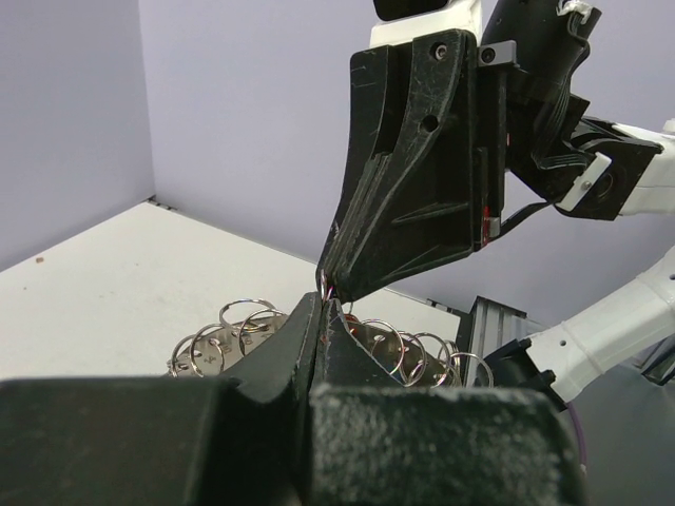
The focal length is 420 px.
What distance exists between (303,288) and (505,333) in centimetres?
35.8

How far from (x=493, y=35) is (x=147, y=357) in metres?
0.540

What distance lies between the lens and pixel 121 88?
2.496 feet

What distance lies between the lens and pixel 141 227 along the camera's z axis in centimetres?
81.1

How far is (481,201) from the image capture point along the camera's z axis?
7.50 inches

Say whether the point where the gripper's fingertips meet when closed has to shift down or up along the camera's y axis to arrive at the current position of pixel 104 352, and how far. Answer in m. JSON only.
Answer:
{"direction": "down", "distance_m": 0.110}

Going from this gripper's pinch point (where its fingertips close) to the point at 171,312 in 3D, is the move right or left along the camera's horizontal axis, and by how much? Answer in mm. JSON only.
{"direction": "left", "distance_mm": 246}

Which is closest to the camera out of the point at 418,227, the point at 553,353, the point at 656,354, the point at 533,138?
the point at 418,227

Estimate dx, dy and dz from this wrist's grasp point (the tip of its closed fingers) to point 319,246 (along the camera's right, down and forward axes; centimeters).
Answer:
(-2.8, -4.1, 69.8)

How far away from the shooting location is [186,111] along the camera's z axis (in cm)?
80.9

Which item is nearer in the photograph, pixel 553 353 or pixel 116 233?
pixel 553 353

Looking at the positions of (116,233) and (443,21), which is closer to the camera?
(443,21)

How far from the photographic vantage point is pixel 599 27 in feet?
1.708

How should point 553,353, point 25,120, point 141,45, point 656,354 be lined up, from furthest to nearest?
point 141,45, point 656,354, point 25,120, point 553,353

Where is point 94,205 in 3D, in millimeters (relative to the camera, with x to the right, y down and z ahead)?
(-460, -101, 785)

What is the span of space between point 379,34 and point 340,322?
6.38 inches

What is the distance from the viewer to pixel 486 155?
19.0 cm

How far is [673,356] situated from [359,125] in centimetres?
72.2

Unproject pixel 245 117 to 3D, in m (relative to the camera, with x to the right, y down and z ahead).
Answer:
(-0.167, -0.261, 0.769)

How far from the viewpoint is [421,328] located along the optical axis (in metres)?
0.694

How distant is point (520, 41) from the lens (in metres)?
0.202

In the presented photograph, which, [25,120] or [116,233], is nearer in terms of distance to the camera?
[25,120]

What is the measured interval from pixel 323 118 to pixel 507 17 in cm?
53.7

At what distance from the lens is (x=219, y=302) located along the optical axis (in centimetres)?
66.8

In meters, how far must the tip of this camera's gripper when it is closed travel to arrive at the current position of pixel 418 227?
0.064

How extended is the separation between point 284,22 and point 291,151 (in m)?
0.210

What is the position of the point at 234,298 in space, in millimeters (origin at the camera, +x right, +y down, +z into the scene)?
(-165, 67, 681)
